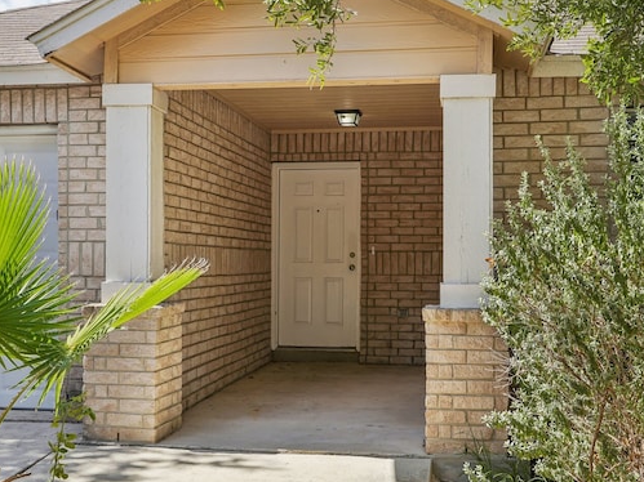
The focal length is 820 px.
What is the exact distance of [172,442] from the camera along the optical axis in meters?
5.61

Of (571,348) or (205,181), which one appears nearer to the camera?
(571,348)

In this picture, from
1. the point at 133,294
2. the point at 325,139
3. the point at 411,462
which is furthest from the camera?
the point at 325,139

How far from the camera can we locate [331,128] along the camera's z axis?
30.6 feet

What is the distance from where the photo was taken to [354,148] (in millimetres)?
9469

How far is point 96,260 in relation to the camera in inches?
245

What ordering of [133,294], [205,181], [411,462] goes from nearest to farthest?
1. [133,294]
2. [411,462]
3. [205,181]

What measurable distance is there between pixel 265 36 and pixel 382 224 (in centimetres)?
422

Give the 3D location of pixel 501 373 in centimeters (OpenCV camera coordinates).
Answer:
(114, 84, 523)

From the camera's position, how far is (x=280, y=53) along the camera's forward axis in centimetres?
556

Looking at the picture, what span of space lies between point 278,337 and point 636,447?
620 cm

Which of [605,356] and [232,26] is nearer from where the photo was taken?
[605,356]

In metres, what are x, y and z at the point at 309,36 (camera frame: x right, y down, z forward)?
(-0.09, -1.38, 5.50)

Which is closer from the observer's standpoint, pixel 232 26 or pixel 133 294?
pixel 133 294

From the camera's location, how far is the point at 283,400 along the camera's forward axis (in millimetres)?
7144

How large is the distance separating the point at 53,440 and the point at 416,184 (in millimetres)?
5214

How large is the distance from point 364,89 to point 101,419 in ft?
11.4

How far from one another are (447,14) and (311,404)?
11.2 ft

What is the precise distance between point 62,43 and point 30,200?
9.00 feet

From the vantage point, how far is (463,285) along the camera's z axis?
535 cm

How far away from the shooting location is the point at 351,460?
5208mm

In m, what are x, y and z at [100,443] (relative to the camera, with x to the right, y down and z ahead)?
(-1.51, 1.38, 5.55)

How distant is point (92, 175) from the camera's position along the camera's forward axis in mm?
6217
